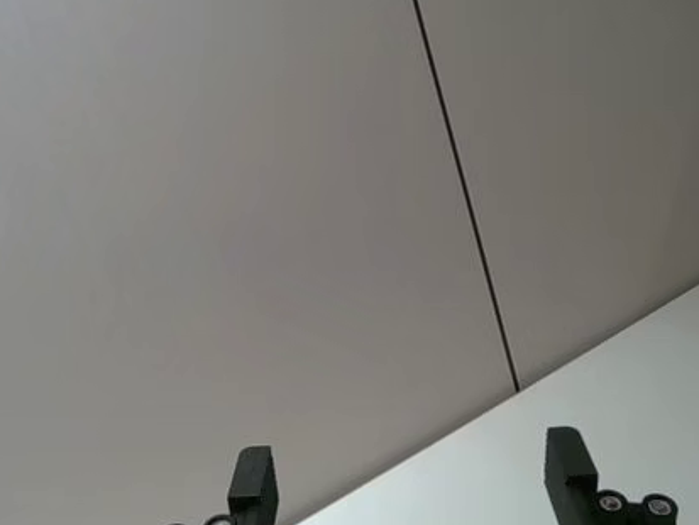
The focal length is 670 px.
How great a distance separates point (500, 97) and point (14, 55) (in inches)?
14.12

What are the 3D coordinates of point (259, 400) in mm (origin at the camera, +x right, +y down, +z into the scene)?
(-67, 103, 507)

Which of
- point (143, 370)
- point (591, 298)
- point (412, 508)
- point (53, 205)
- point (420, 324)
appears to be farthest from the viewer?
point (591, 298)

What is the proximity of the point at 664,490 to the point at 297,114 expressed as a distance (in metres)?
0.36

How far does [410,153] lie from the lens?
52.5 cm

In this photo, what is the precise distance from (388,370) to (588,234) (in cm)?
22.9

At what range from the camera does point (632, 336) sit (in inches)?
24.70

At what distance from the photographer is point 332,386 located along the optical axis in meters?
0.53

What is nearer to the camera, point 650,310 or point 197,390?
point 197,390

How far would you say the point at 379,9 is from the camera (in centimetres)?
49.4

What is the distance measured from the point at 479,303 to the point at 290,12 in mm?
285

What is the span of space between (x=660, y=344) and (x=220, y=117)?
1.429ft

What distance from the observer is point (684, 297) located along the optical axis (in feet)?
2.16

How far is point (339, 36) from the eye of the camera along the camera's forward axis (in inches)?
19.08

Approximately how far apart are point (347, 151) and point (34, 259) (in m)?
0.23

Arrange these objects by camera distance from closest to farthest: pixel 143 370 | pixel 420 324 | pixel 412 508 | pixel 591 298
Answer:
pixel 143 370 → pixel 412 508 → pixel 420 324 → pixel 591 298

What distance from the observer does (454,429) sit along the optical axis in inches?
23.12

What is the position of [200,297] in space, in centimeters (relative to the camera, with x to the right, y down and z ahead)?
(-10.5, 2.4, 47.6)

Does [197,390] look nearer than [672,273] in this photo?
Yes

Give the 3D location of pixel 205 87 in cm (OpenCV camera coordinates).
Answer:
(-9.8, -11.9, 45.3)

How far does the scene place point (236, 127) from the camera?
1.530ft

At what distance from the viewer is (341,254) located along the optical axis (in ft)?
1.69

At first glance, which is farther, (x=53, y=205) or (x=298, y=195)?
(x=298, y=195)
